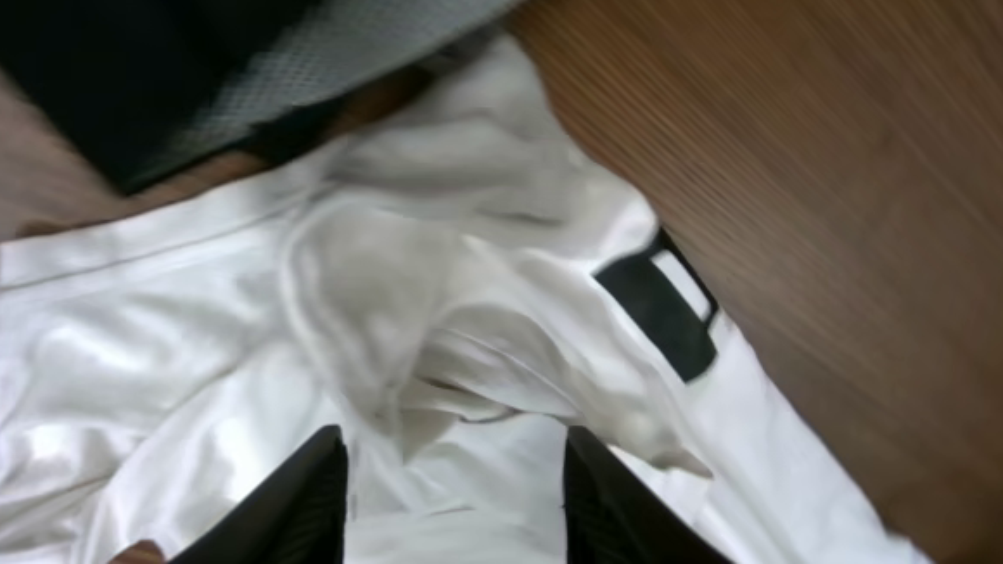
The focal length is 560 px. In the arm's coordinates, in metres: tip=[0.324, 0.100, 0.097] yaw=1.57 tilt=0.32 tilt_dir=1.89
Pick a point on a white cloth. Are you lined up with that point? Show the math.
White cloth: at (364, 294)
Going straight down, the gripper lands at: (364, 251)
Gap right in the picture: about -0.002 m
Gap up in the picture: about -0.015 m
Picture right, in the arm's axes = (cos(yaw), sin(yaw)) = (cos(1.57), sin(1.57)) = (0.001, 1.000)
Picture up, in the arm's axes = (-sin(yaw), cos(yaw)) = (-1.000, 0.001)
Move = gap right * picture right + gap up * picture up = -0.002 * (0.001, 1.000) + (-0.015) * (-1.000, 0.001) = (0.015, -0.002) m
Goal = tip + move = (0.324, 0.100) + (0.015, -0.002) = (0.339, 0.098) m
Length of the move = sqrt(0.015^2 + (-0.002)^2) = 0.015 m
Lined up (within 0.02 m)? 0.015 < 0.02, so yes
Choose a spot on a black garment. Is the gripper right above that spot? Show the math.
Black garment: at (118, 25)
Going straight down, the gripper lands at: (364, 251)
Gap right in the picture: about -0.039 m
Gap up in the picture: about 0.066 m
Picture right, in the arm's axes = (cos(yaw), sin(yaw)) = (cos(1.57), sin(1.57)) = (0.001, 1.000)
Picture up, in the arm's axes = (-sin(yaw), cos(yaw)) = (-1.000, 0.001)
Move = gap right * picture right + gap up * picture up = -0.039 * (0.001, 1.000) + 0.066 * (-1.000, 0.001) = (-0.066, -0.039) m
Goal = tip + move = (0.324, 0.100) + (-0.066, -0.039) = (0.258, 0.061) m
Length of the move = sqrt((-0.066)^2 + (-0.039)^2) = 0.077 m
Lined up (within 0.02 m)? 0.077 >= 0.02, so no
